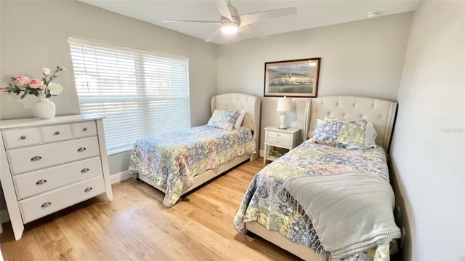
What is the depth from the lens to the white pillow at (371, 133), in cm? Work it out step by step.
Edges: (371, 122), (369, 148)
True span parallel to the image plane ≈ 33.1 cm
Span in pixels = √((371 - 369)² + (148 - 122)²) = 26 px
Focal length ≈ 180 px
Distance from the camera = focal length × true span / span in pixels = 180 × 33.1 / 26 = 229.2 cm
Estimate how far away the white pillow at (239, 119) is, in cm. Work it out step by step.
Edges: (244, 111), (235, 128)
True span parallel to the image plane ≈ 37.1 cm
Span in pixels = √((244 - 235)² + (128 - 111)²) = 19 px
Distance from the camera = focal length × true span / span in pixels = 180 × 37.1 / 19 = 351.5 cm
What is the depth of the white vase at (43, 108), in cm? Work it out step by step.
Edges: (44, 94), (44, 119)
True span parallel to the image plane ≈ 25.0 cm
Span in pixels = 119 - 94 = 25 px
Distance from the camera = focal length × true span / span in pixels = 180 × 25.0 / 25 = 180.0 cm
